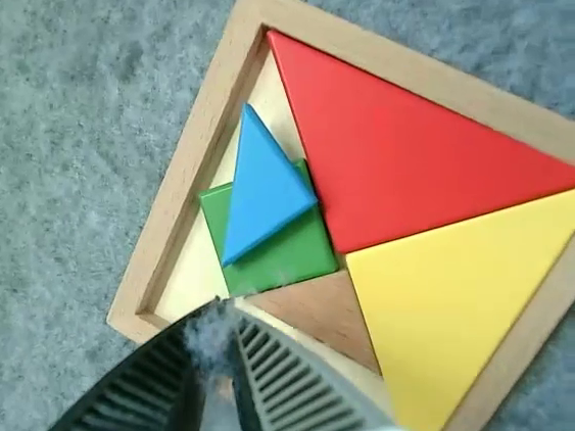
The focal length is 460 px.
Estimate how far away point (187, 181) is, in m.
0.146
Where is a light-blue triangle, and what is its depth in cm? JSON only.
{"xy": [264, 184], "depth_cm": 13.1}
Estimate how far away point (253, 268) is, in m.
0.143
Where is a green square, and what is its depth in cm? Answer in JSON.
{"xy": [288, 258], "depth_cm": 13.9}
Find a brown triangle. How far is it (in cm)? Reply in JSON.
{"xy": [325, 312], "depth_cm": 14.0}
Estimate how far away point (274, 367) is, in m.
0.101
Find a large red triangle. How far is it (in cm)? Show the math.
Pixel: (401, 153)
Edge pixels: (360, 249), (426, 100)
Apparent size = sqrt((426 - 360)^2 + (249 - 100)^2) = 163 px
True size ≈ 4.4 cm
Depth = focal length * true size / apparent size = 460 * 4.4 / 163 = 12.4 cm
